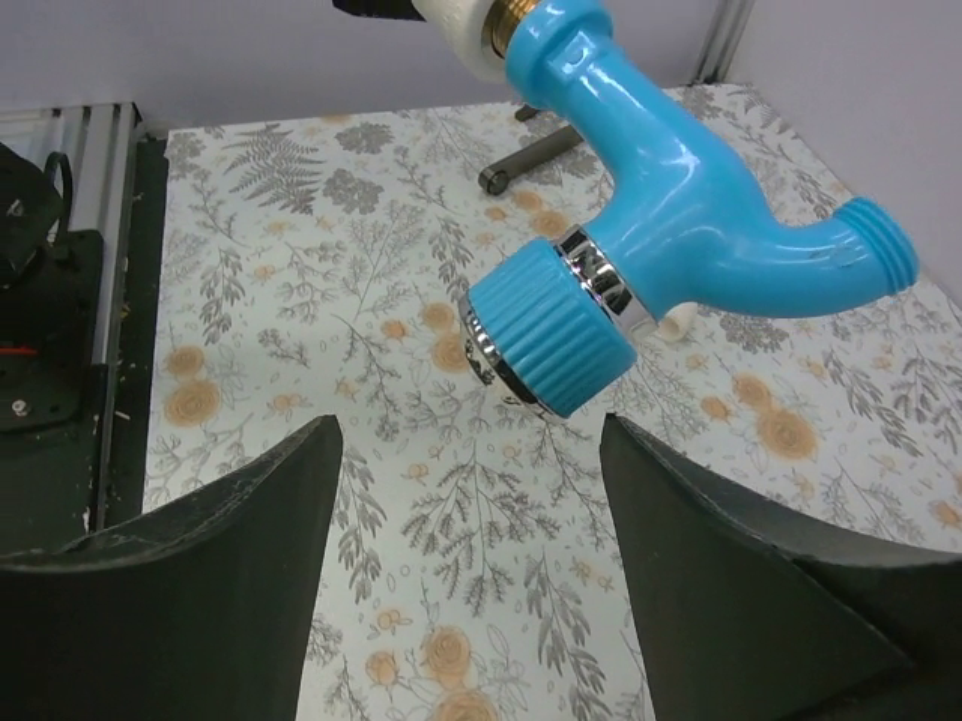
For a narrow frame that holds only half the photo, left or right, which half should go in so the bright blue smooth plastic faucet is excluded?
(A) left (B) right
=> (A)
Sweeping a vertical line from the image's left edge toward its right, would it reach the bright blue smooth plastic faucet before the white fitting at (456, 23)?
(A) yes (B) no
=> (B)
